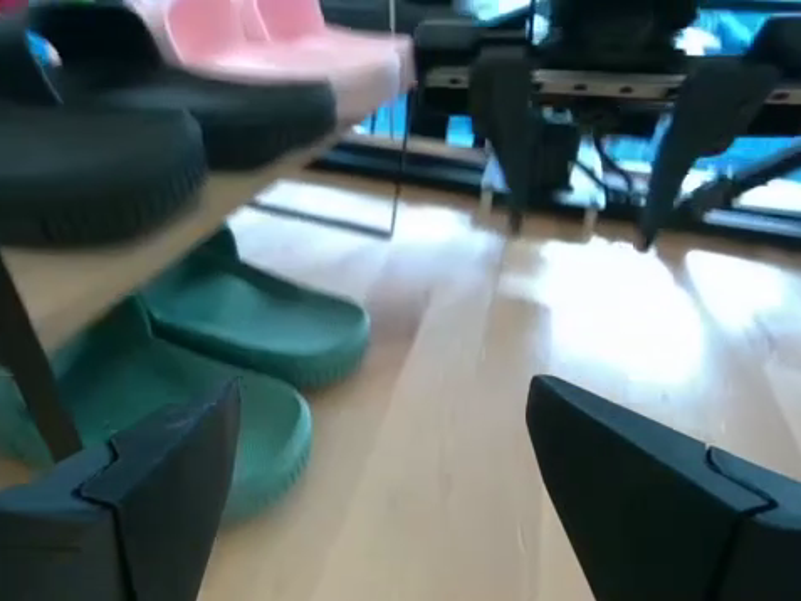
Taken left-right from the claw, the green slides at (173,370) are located 10.2cm left.
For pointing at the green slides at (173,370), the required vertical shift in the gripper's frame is down.
